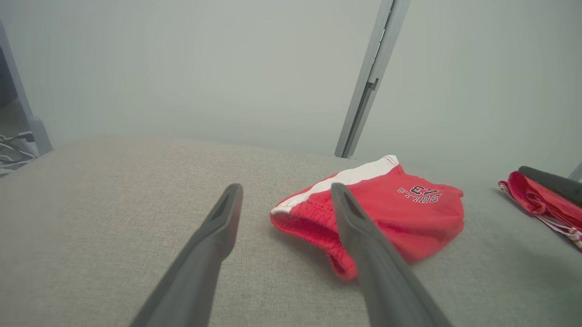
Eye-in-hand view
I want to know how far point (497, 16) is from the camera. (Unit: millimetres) Somewhere near 557 millimetres.
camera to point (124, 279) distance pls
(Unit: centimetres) It's 17.4 centimetres away.
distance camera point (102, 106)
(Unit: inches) Depth: 24.7 inches.
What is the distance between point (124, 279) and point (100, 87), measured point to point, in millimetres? ~667 millimetres
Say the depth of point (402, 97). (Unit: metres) About 0.676 metres.
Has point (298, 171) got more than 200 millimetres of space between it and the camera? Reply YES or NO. YES
